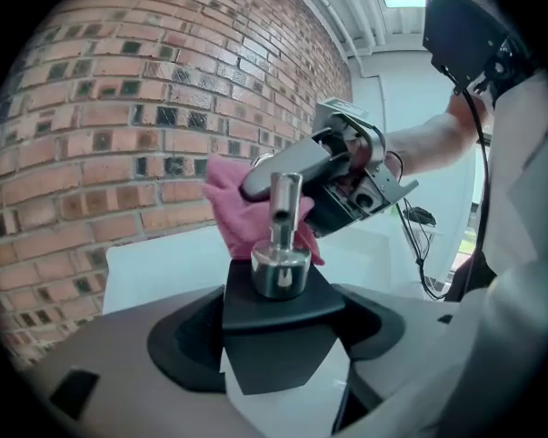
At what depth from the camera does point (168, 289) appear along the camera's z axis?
0.209 meters

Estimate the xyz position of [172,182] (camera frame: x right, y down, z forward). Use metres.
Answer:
(-0.251, -0.089, 0.290)

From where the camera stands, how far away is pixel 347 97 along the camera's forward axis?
1107 mm

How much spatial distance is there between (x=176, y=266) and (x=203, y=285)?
0.083 metres

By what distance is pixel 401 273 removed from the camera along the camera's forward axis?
0.265m

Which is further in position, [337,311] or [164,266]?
[164,266]

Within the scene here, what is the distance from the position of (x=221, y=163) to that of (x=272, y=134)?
1.529 ft

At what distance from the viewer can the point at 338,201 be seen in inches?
5.49

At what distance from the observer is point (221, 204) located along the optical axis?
104 millimetres

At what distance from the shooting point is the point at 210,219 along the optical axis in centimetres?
39.0

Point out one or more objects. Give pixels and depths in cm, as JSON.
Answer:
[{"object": "dispenser", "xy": [280, 270], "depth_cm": 7.1}]

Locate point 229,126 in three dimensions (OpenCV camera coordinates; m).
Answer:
(-0.137, -0.278, 0.358)

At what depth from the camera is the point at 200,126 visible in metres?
0.300

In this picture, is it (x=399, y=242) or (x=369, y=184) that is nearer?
(x=369, y=184)

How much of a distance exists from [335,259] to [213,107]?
1.842 ft

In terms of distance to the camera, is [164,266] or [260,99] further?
[260,99]

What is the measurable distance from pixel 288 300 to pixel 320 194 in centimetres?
10.7

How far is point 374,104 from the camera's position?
1129mm
